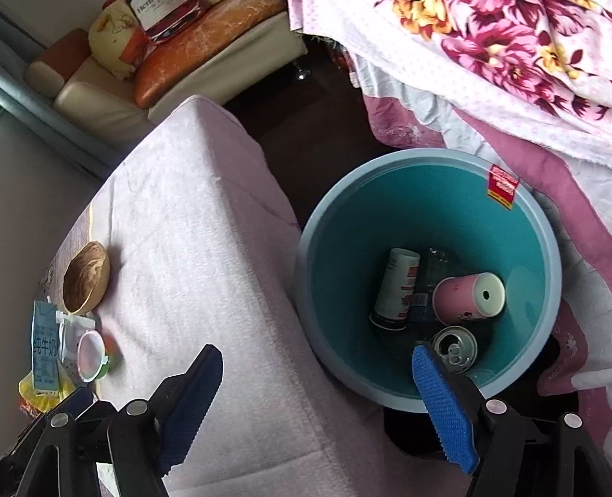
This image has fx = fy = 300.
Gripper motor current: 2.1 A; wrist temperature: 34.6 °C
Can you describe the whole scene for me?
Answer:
A round teal tub holding cans and a clear container sits between a table covered with a pale cloth and some floral fabric. A small brown bowl and a few packaged items are on the table, and a cream seat with cushions is in the background. Two gripper fingers with blue pads reach in from the bottom of the view.
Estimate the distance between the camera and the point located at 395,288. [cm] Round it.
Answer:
~39 cm
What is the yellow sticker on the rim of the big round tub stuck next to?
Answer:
The sticker by the tub's rim is mostly red, not plain yellow, and it is stuck on the inside wall near the top edge.
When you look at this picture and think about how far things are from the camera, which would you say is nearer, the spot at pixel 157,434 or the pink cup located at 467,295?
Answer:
the spot at pixel 157,434
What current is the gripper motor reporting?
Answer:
The gripper motor is reporting 2.1 A.
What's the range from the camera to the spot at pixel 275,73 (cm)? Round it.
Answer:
~119 cm
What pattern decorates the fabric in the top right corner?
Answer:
It has a pattern of large pink and yellow-orange flowers on a pale background.
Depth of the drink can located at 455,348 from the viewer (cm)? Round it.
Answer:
~28 cm
